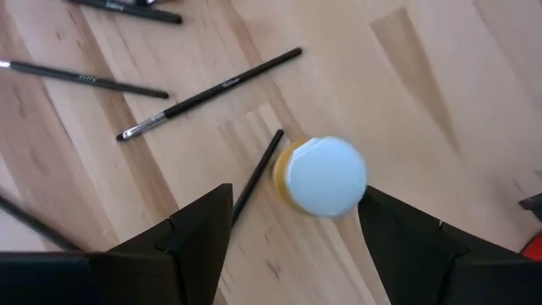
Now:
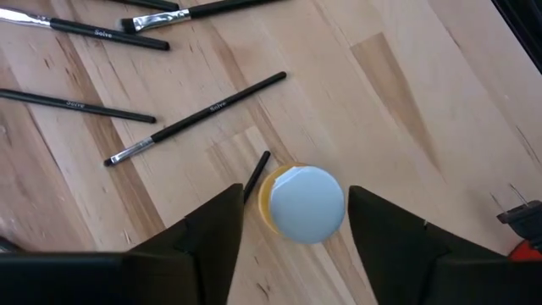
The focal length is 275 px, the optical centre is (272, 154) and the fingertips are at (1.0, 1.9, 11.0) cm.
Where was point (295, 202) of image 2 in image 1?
[314, 176]
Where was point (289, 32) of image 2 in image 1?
[306, 6]
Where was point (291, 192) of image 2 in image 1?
[310, 165]
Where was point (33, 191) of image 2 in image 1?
[47, 164]
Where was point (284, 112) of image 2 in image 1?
[298, 89]
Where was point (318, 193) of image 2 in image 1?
[338, 167]
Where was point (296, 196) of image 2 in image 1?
[315, 169]
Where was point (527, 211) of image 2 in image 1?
out of view
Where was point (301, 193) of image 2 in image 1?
[320, 167]
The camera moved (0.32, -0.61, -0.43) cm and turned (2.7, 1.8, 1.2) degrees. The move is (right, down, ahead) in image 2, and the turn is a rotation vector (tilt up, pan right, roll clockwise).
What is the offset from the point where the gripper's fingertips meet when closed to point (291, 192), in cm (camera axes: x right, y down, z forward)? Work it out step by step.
In image 1: (310, 165)
Lens distortion: small
Corrected for the turn = (310, 165) rotated by (-2.7, -1.8, -1.2) degrees = (302, 177)
Parallax in y = 177 - 192 = -15 px
Pixels from centre = 177 - 154 = 23 px
Depth = (focal length · move down - pixels from centre · move ahead) / parallax = (275 · (-0.61) - 23 · (-0.43)) / (-15) = (-167.75 - (-9.89)) / (-15) = -157.86 / (-15) = 10.5 cm
Right of the camera = (x - centre x) · depth / focal length = (291 - 272) · 10.5 / 275 = 0.7 cm
Down from the camera = (y - centre y) · depth / focal length = (192 - 154) · 10.5 / 275 = 1.5 cm
From the fingertips = (right, down, depth) - fingertips = (0.7, 1.5, 10.5) - (1.0, 1.9, 11.0) = (-0.3, -0.4, -0.5) cm
Is that point where the fingertips would close? yes
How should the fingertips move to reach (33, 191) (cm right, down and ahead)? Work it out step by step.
In image 1: (47, 164)
Lens distortion: small
Corrected for the turn = (47, 164) rotated by (-2.7, -1.8, -1.2) degrees = (32, 182)
Parallax in y = 182 - 191 = -9 px, too small to triangulate
Depth by eye ≈ 18.1 cm
Right of the camera ≈ -16.0 cm
Down from the camera ≈ 2.4 cm
From the fingertips = (right, down, depth) - fingertips = (-16.0, 2.4, 18.1) - (1.0, 1.9, 11.0) = (-17.0, 0.5, 7.1) cm
Is that point where the fingertips would close? no
